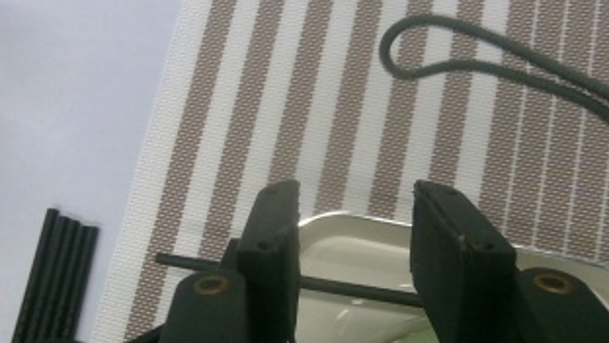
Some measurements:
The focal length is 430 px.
Give me the range from the camera to the spot at (x=82, y=141). In inches, please. Use a full sentence.
=> The camera's distance to the spot at (x=82, y=141) comes out to 7.8in.
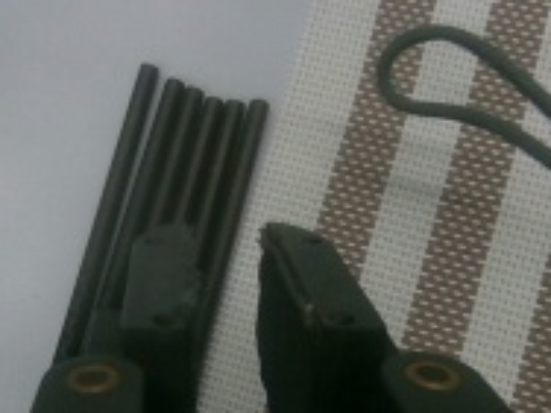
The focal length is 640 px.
Give me the range from the camera to the spot at (x=153, y=177). In inches, please. Use a full sentence.
=> The camera's distance to the spot at (x=153, y=177) comes out to 5.4in.
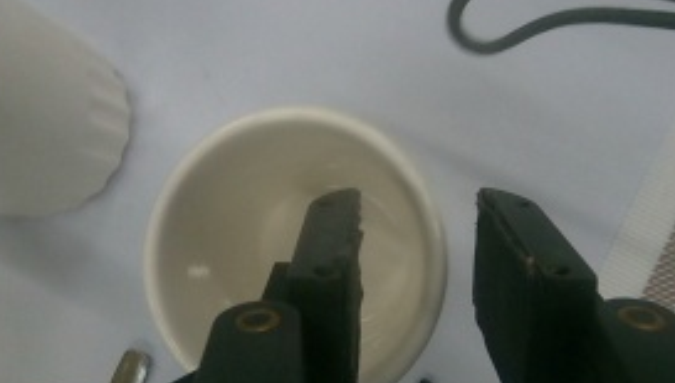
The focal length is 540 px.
Give me the range from the camera to the cream cup at (x=218, y=258). In inches, please. Use a full sentence.
=> The camera's distance to the cream cup at (x=218, y=258) comes out to 6.1in.
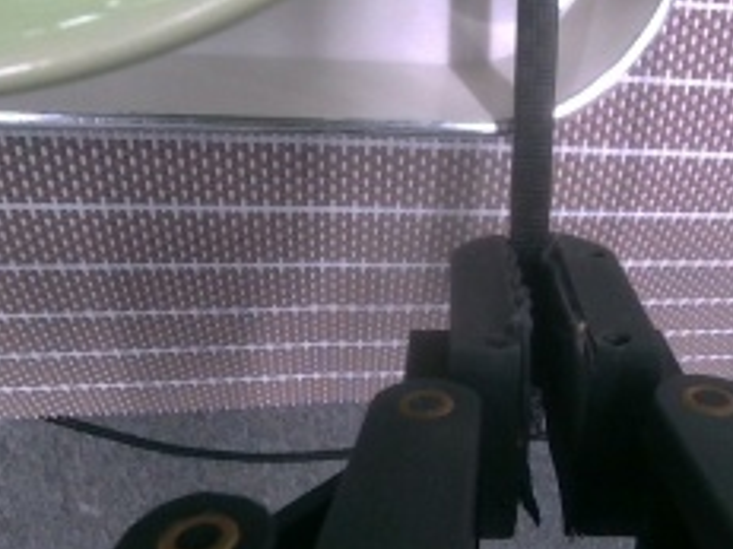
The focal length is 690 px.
Give me the range from the camera to the tray at (x=268, y=65). In inches, please. Use a full sentence.
=> The camera's distance to the tray at (x=268, y=65) comes out to 4.2in.
